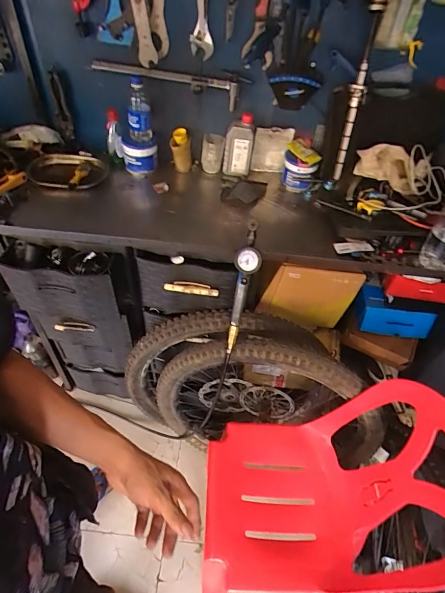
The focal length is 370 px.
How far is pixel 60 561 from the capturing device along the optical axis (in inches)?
18.38

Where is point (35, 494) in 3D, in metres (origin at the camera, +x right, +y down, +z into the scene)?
(-0.200, 0.212, 0.397)

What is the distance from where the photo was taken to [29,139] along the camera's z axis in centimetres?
111.1

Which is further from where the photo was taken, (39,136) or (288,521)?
(39,136)

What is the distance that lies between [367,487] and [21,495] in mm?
838

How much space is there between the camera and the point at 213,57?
94.4 cm

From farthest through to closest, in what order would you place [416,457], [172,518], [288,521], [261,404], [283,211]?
[261,404], [283,211], [288,521], [416,457], [172,518]

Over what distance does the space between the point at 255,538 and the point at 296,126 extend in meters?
1.084

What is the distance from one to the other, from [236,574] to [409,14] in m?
1.162

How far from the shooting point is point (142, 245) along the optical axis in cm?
91.2

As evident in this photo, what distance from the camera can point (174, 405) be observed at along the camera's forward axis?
118.0 cm

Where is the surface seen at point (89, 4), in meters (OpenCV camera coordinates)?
(-0.312, -0.688, 0.874)

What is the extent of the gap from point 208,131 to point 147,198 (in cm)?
26.6

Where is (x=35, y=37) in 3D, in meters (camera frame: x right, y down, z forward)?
(-0.479, -0.663, 0.948)

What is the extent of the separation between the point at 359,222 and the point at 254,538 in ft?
2.659

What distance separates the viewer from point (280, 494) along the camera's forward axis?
3.175 feet

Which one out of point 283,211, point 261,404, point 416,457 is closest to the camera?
point 416,457

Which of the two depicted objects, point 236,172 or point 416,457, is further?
point 236,172

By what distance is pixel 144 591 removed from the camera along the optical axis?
111.5 cm

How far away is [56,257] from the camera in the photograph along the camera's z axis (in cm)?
92.4

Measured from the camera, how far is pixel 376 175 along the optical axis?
1008 mm

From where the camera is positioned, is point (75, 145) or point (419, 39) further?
point (75, 145)

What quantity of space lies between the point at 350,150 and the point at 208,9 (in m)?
0.491
